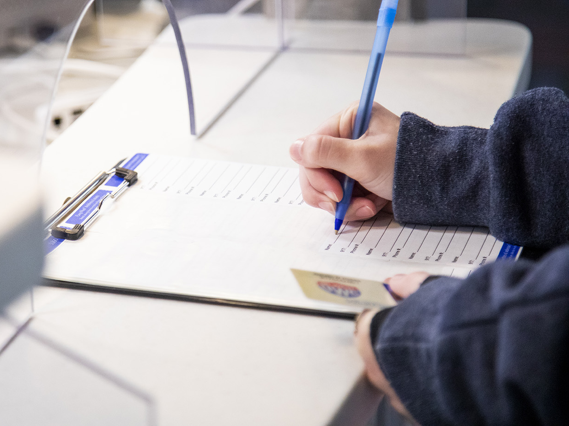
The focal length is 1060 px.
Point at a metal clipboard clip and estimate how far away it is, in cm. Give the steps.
Pixel: (82, 197)
Endpoints: (51, 234), (130, 169)
Size in pixels = √((130 - 51)² + (234 - 169)²) = 102 px
Real size ≈ 6.0 cm
Distance from the camera = focal length · real size / size in pixels = 1060 · 6.0 / 102 = 62.4 cm
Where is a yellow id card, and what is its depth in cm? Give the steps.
Pixel: (343, 290)
Endpoints: (294, 277), (394, 301)
Size in pixels = √((394 - 294)² + (301 - 277)²) = 103 px
Real size ≈ 5.1 cm
Distance from the camera = focal length · real size / size in pixels = 1060 · 5.1 / 103 = 52.5 cm
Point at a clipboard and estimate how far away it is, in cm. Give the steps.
Pixel: (240, 240)
Endpoints: (50, 236), (517, 254)
Size in pixels = √((517 - 50)² + (254 - 236)²) = 467 px
Real size ≈ 25.7 cm
Distance from the camera = focal length · real size / size in pixels = 1060 · 25.7 / 467 = 58.3 cm
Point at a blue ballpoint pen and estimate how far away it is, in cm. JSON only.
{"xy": [373, 73], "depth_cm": 59.5}
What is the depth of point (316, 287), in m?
0.536
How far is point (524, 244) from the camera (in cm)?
57.1
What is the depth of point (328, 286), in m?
0.535
